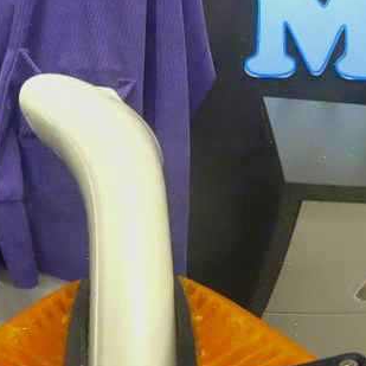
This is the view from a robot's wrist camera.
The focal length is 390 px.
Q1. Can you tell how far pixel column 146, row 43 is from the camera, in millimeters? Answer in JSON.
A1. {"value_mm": 295}

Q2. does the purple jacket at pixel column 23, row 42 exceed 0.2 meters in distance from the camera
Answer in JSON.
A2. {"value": true}

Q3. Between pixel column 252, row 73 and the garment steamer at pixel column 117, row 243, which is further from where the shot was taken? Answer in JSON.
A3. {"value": "pixel column 252, row 73"}

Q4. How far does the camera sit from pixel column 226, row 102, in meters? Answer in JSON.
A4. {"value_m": 0.839}

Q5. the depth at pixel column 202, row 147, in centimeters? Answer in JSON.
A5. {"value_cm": 87.8}

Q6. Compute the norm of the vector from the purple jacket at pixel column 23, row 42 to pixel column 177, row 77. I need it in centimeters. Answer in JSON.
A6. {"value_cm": 12.8}

